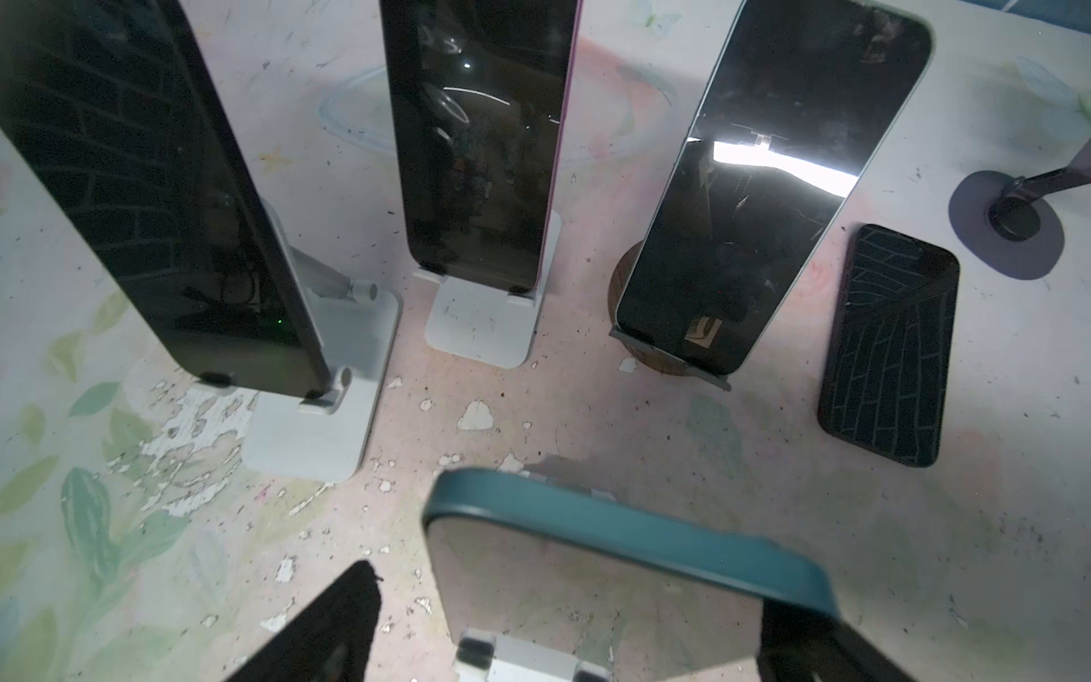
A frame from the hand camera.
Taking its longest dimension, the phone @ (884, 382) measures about 15 cm.
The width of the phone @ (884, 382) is 8 cm.
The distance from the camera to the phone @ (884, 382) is 25 cm.
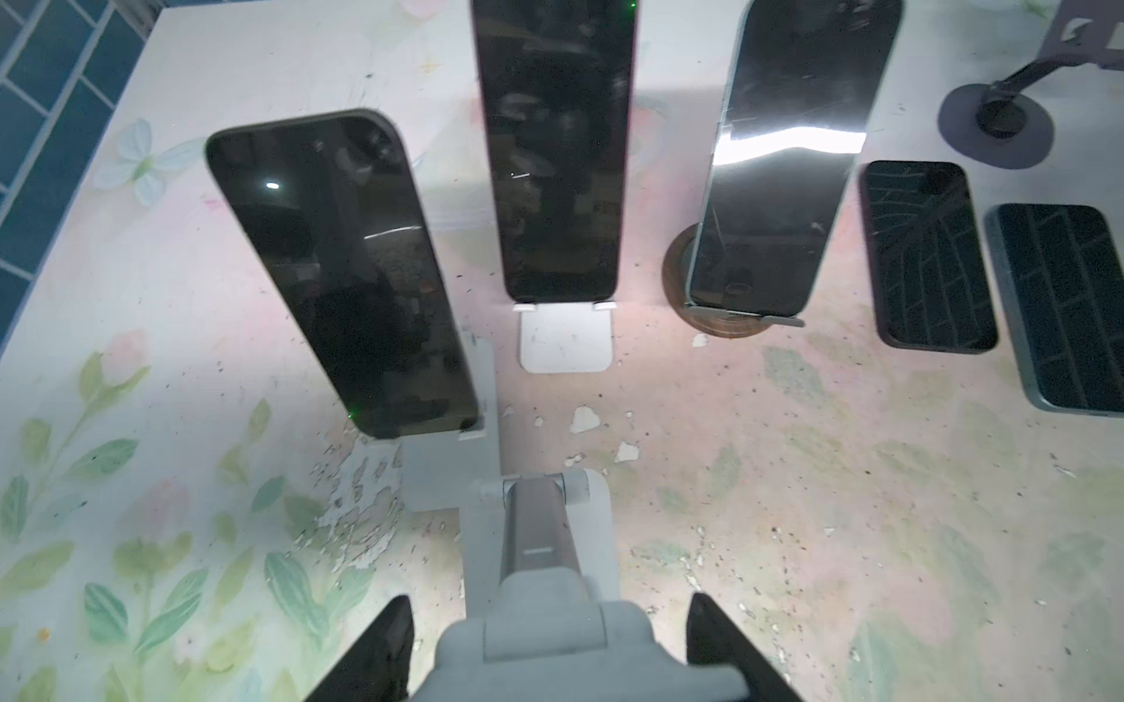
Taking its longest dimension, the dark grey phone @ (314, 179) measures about 15 cm.
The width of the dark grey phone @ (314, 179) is 7 cm.
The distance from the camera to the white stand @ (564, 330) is 29 cm.
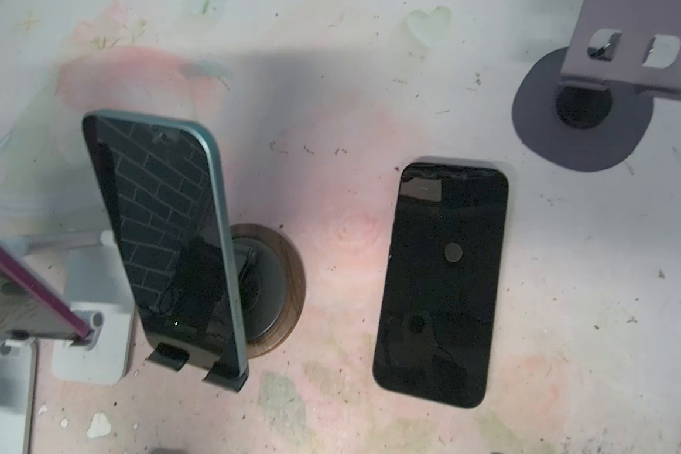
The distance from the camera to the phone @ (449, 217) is 27 cm.
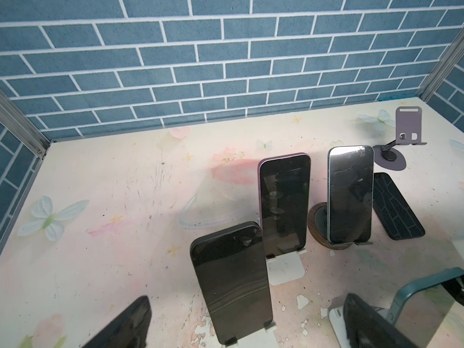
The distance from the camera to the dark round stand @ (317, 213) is 38 cm.
